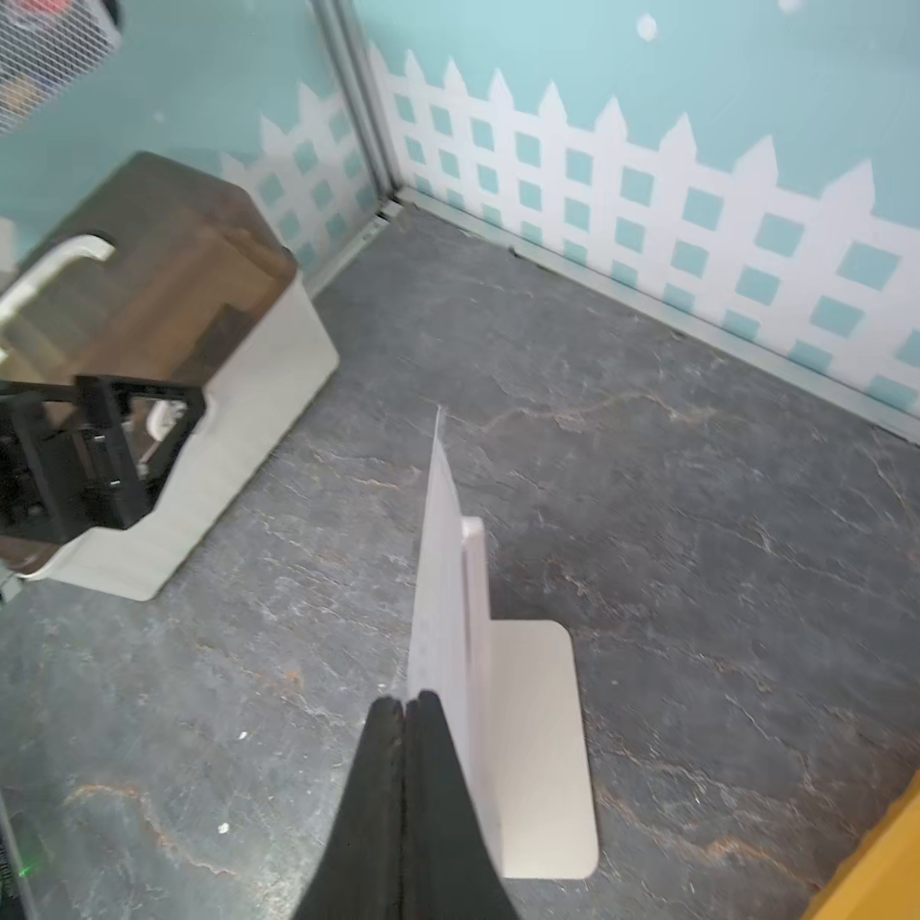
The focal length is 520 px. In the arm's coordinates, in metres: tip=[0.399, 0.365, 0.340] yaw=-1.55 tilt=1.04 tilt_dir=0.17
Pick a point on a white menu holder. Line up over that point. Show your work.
White menu holder: pixel (540, 768)
Spot straight below the gripper: (519, 778)
Gap right in the picture ≈ 0.015 m
Gap up in the picture ≈ 0.006 m
Picture right, in the arm's axes = (cos(yaw), sin(yaw)) = (cos(-1.55), sin(-1.55)) = (0.021, -1.000)
Picture up, in the arm's axes = (-sin(yaw), cos(yaw)) = (1.000, 0.021)
Move = gap right × picture right + gap up × picture up = 0.015 × (0.021, -1.000) + 0.006 × (1.000, 0.021) = (0.006, -0.015) m
Goal = tip + move = (0.399, 0.365) + (0.006, -0.015) = (0.405, 0.350) m
Length of the move = √(0.006² + (-0.015)²) = 0.016 m
Lined up before moving (within 0.02 m)? 0.016 < 0.02, so yes
